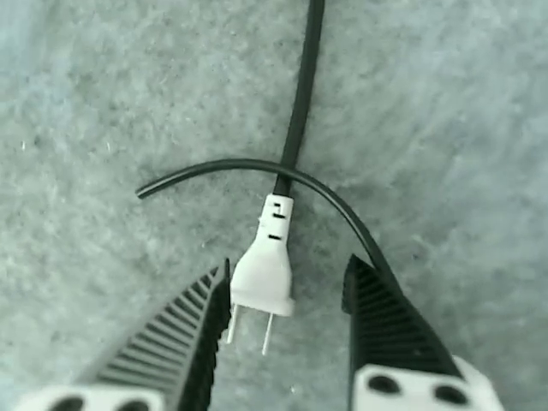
Give the 3D distance separating the white plug @ (265,278) and the spot at pixel (50,13).
0.125 m

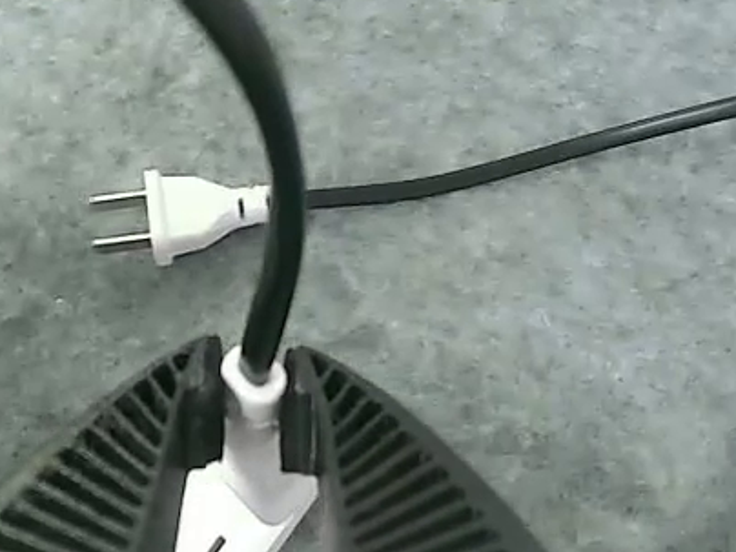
Give the 3D distance separating the spot at pixel (571,310) and the white outlet socket @ (224,516).
0.109 m

